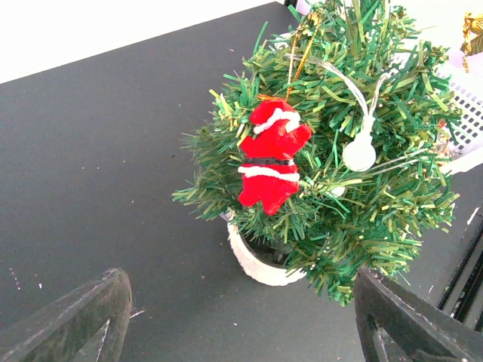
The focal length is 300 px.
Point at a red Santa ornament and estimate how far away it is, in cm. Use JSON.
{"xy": [269, 170], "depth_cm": 14.6}
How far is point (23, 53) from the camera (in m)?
0.508
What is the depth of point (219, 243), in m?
0.371
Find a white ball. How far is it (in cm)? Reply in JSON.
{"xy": [359, 157], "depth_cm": 14.0}
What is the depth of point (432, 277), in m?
0.372
